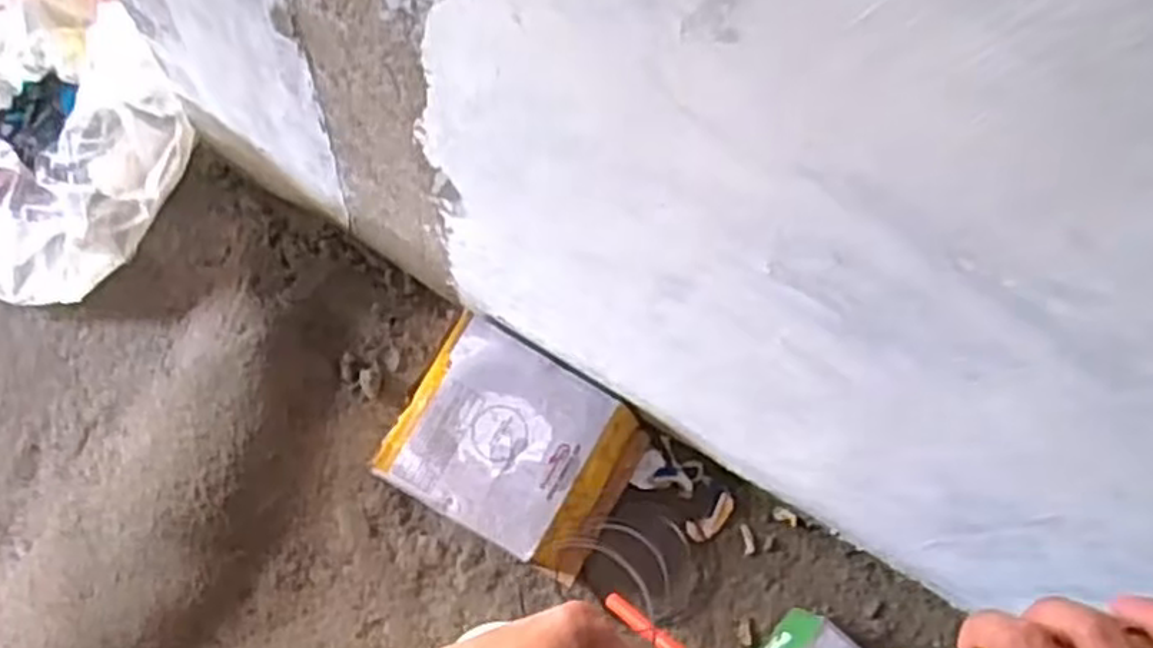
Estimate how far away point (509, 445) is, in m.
1.301
